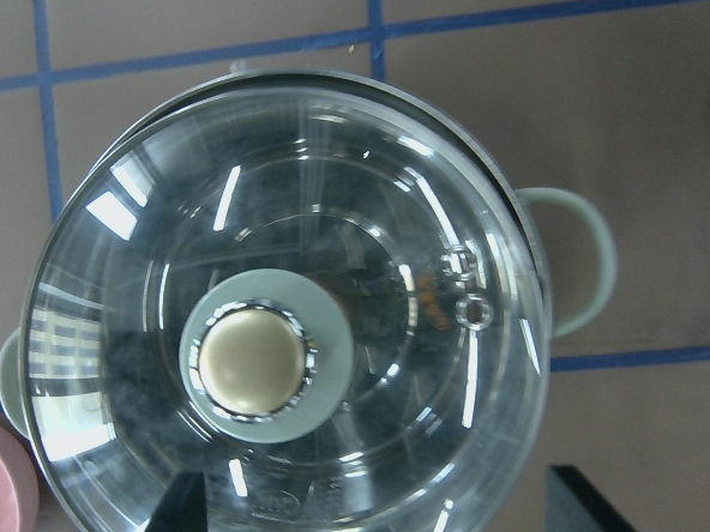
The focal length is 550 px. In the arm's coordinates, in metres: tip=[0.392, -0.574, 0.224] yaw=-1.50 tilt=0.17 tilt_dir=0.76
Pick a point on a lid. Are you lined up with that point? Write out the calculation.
Lid: pixel (287, 303)
Where the gripper would land: (383, 374)
Offset right in the image ≈ -0.030 m
Offset up in the image ≈ 0.051 m
Image right, in the arm's axes = (cos(yaw), sin(yaw)) = (cos(-1.50), sin(-1.50)) = (0.071, -0.997)
Image up, in the arm's axes = (-sin(yaw), cos(yaw)) = (0.997, 0.071)
Move = offset right × image right + offset up × image up = -0.030 × (0.071, -0.997) + 0.051 × (0.997, 0.071) = (0.049, 0.034) m
New position = tip + move = (0.392, -0.574) + (0.049, 0.034) = (0.441, -0.540) m
Length of the move = √(0.049² + 0.034²) = 0.060 m
Lined up (within 0.02 m)? 0.060 ≥ 0.02, so no
